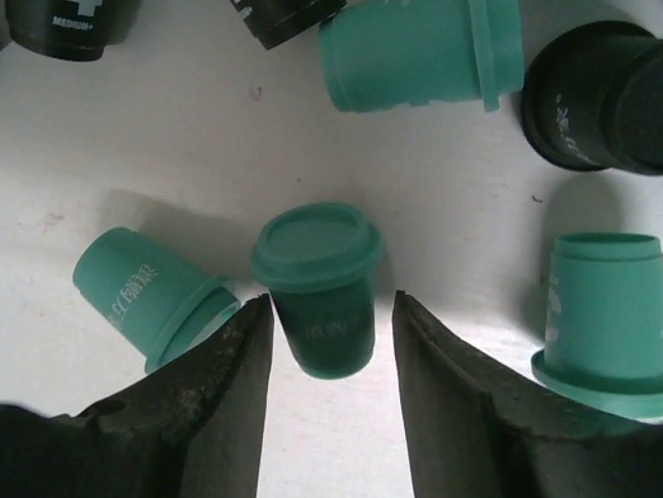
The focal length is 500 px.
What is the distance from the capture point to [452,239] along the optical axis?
150 millimetres

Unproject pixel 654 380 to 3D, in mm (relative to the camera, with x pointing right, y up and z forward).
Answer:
(77, -31, 124)

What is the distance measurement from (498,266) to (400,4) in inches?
3.17

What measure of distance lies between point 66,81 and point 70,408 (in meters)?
0.123

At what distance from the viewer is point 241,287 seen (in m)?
0.163

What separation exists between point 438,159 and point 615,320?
0.061m

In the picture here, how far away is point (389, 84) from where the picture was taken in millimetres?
114

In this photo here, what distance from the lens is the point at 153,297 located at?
0.138 meters

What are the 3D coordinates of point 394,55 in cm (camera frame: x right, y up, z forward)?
(1.4, 4.3, 11.0)

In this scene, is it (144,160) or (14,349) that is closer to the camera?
(144,160)

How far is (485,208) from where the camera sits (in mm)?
146

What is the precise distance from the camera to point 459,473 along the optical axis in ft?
0.269

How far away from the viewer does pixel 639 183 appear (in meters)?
0.139

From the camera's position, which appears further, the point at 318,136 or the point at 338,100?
the point at 318,136

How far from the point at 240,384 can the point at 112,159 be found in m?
0.096

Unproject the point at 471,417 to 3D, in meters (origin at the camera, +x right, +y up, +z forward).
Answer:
(0.021, -0.025, 0.076)

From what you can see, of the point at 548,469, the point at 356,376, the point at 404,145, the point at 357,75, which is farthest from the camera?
the point at 356,376

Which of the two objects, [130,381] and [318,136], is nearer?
[318,136]

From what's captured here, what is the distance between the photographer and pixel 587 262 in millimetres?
128

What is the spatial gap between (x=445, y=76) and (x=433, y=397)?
68 millimetres

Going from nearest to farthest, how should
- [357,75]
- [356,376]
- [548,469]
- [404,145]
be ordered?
1. [548,469]
2. [357,75]
3. [404,145]
4. [356,376]

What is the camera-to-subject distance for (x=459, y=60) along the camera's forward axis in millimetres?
106

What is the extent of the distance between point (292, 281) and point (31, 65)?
0.111 meters
